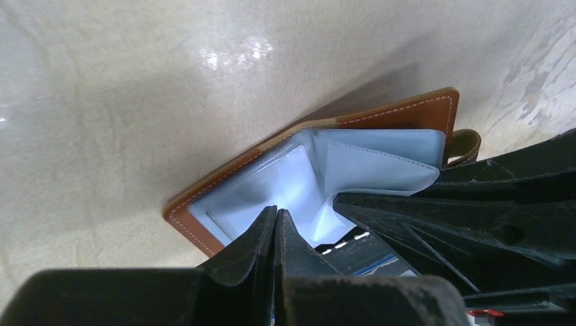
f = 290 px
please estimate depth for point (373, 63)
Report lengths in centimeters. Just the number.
15
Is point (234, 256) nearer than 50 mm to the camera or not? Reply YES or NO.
NO.
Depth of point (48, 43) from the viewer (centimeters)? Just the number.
9
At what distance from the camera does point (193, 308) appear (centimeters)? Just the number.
3
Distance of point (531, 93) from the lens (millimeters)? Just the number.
247
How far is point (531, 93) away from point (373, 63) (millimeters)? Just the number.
189
